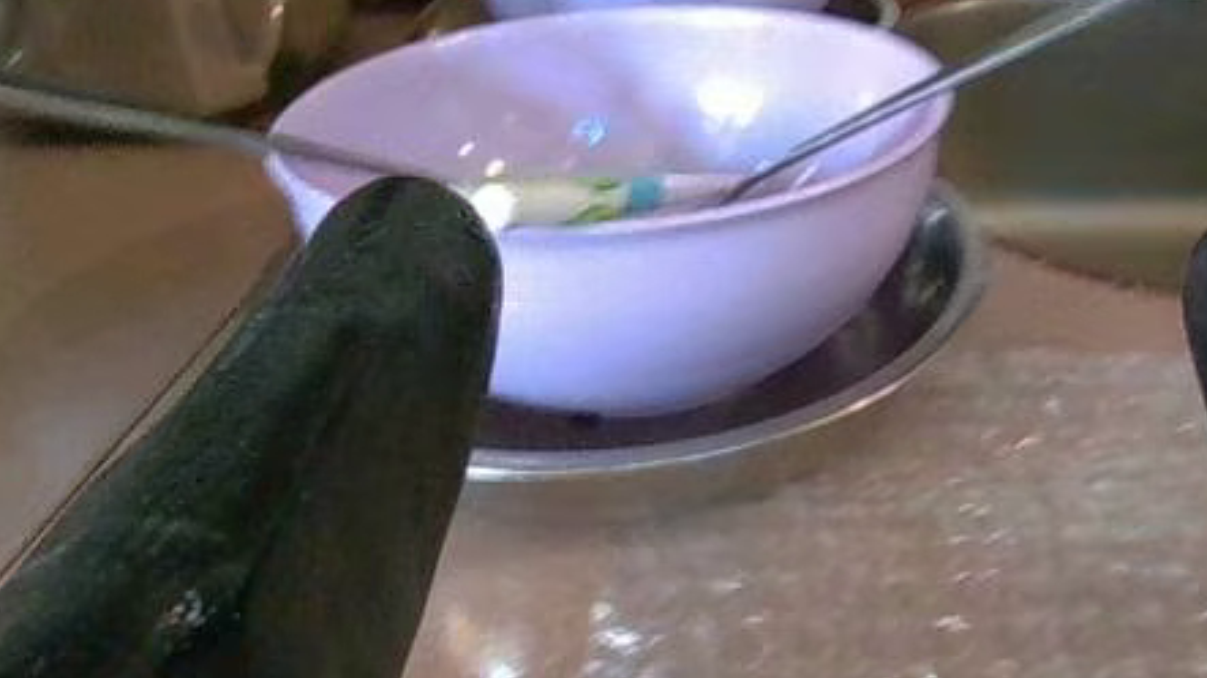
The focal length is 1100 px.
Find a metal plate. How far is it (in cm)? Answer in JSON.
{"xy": [540, 464], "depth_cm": 18.8}
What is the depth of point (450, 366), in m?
0.088
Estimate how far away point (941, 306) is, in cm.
23.4
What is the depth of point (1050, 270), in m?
0.303
